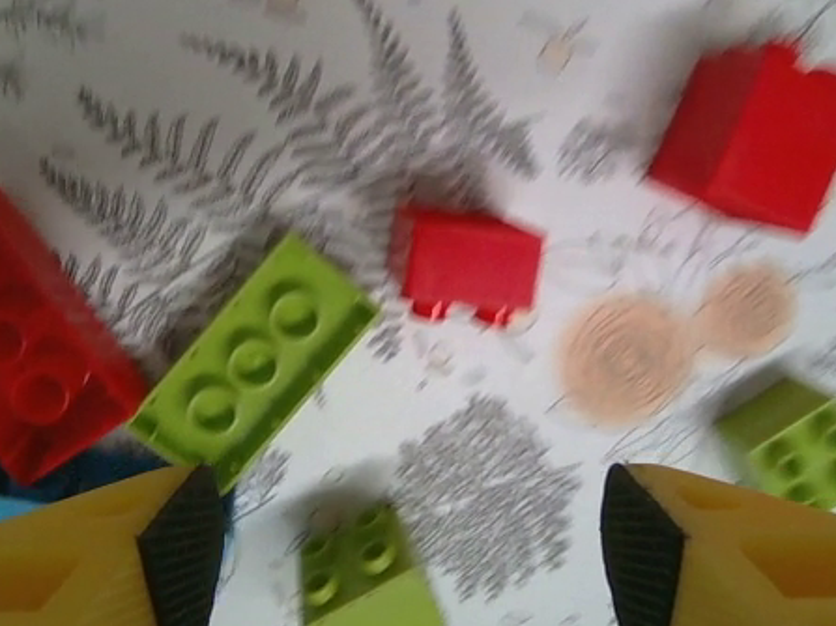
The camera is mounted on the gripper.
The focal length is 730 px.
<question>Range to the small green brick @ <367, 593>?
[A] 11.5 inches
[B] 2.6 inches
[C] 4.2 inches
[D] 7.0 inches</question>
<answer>D</answer>
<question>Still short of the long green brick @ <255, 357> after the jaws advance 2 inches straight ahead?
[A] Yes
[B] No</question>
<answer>A</answer>
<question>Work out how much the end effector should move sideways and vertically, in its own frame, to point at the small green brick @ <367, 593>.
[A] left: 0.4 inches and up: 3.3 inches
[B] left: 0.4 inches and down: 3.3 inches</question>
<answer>B</answer>
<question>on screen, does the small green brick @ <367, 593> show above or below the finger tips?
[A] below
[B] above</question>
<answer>A</answer>
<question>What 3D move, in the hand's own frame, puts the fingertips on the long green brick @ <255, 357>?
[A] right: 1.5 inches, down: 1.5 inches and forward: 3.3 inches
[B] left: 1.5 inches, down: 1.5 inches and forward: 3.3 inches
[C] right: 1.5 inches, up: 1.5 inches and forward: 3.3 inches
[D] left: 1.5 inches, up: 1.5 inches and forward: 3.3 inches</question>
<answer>B</answer>
